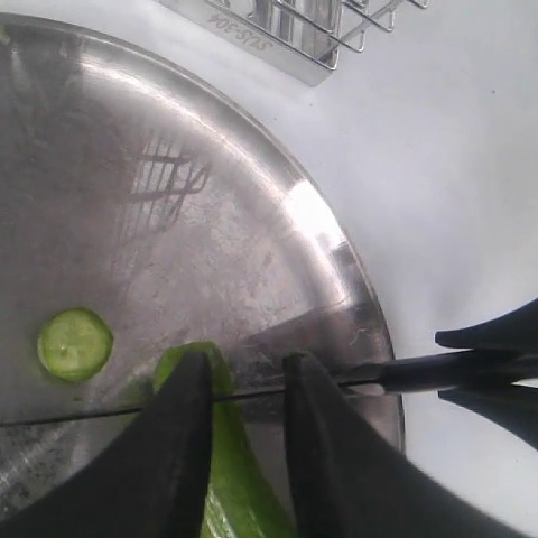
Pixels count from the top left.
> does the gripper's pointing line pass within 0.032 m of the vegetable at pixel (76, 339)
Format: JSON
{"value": false}
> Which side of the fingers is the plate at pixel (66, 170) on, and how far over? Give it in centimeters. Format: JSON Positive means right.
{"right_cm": -6.3}
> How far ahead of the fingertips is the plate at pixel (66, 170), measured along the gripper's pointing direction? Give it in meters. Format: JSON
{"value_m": 0.088}
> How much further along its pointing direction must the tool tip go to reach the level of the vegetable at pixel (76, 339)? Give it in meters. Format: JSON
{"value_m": 0.045}
